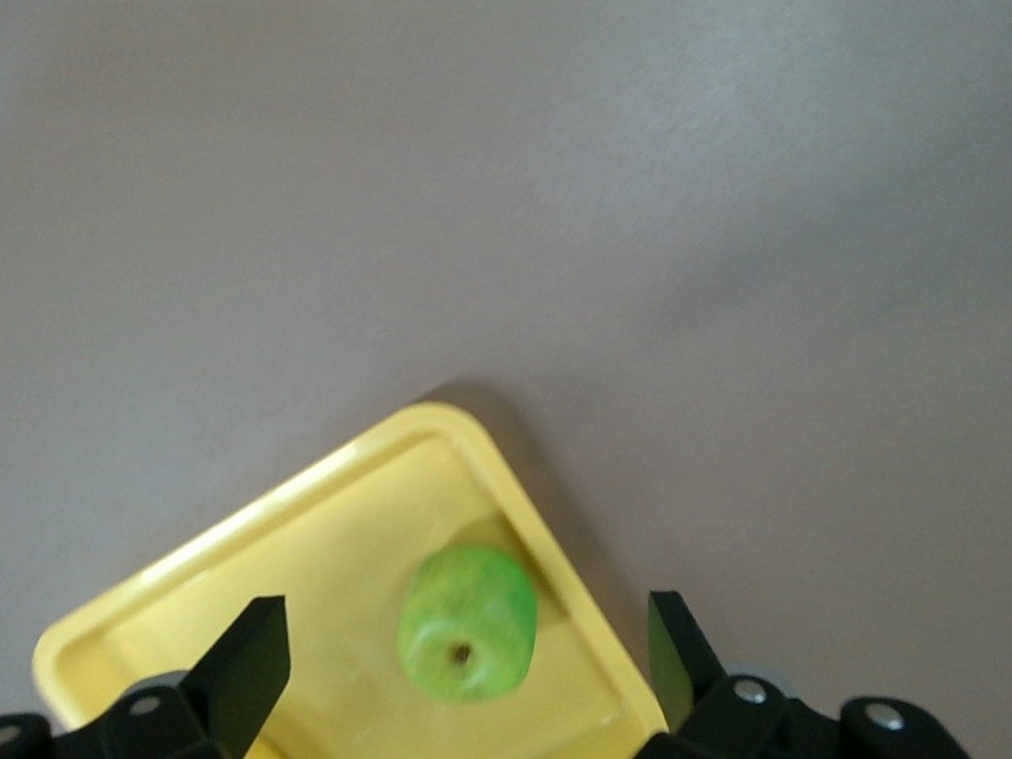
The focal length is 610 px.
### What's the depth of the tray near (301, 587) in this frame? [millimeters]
approx. 379 millimeters

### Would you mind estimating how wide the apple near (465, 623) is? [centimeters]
approx. 7.3 centimeters

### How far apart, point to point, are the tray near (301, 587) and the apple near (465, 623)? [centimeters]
approx. 12.6 centimeters

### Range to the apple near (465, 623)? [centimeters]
approx. 31.2 centimeters

